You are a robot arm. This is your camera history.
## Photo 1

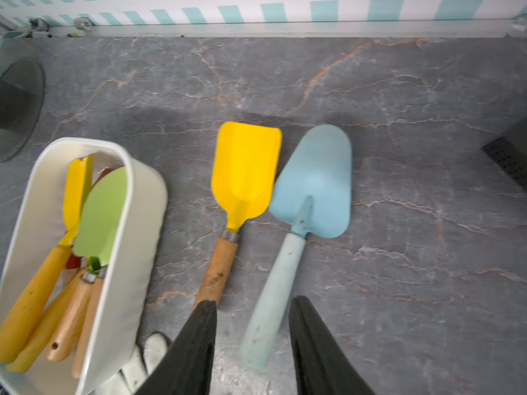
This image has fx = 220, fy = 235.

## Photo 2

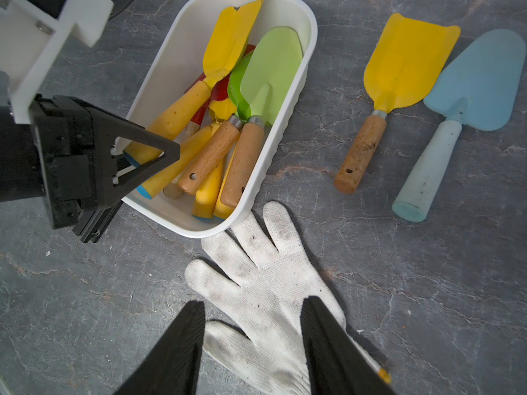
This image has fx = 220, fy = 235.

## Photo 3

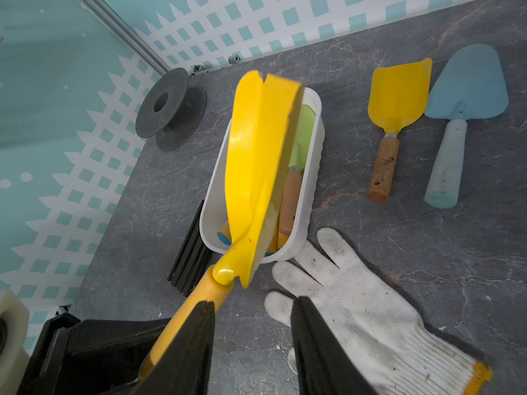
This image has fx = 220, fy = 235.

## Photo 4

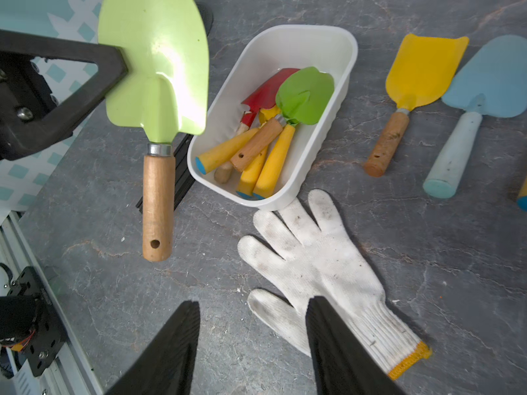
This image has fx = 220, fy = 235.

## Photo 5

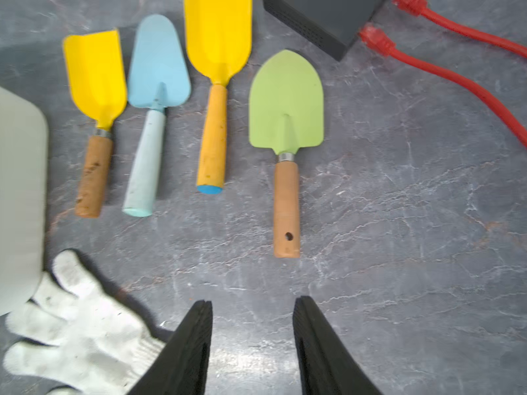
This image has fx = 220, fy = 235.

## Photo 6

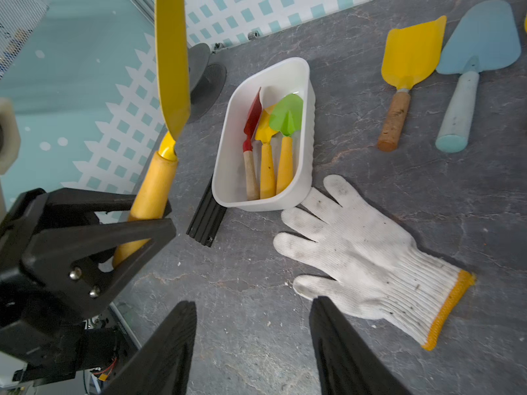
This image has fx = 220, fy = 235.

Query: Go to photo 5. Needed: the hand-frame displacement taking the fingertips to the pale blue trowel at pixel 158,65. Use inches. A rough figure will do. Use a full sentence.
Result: Shift 4 in to the left, 4 in up and 8 in forward.
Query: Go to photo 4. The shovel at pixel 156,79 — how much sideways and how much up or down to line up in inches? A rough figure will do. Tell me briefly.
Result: I'd say 3 in to the left and 3 in up.
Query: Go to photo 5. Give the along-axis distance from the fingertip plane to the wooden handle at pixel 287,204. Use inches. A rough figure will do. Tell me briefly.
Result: 4 in in the pointing direction.
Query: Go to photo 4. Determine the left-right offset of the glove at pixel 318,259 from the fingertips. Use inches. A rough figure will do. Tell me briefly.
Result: My estimate is 3 in to the right.
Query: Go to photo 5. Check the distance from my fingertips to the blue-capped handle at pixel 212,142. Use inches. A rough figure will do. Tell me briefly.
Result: That's about 6 in.
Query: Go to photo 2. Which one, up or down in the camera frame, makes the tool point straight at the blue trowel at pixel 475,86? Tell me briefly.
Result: Up, as the camera sees it.
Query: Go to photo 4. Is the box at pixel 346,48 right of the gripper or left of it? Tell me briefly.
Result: Should be right.
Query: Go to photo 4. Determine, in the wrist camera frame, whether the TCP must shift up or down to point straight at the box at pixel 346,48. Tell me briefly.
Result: I'd say up.
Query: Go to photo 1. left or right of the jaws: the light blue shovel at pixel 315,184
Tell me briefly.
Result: The answer is right.
